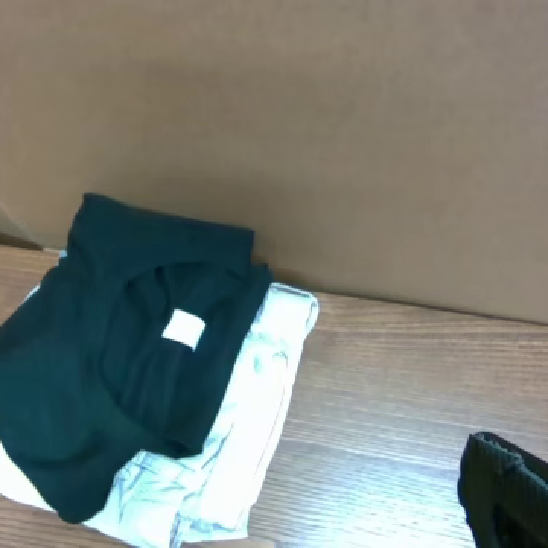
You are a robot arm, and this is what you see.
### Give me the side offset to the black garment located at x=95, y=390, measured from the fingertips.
10.0 centimetres left

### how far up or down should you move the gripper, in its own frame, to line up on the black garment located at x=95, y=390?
17.0 centimetres down

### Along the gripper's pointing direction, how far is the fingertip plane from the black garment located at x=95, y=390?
Around 22.6 centimetres

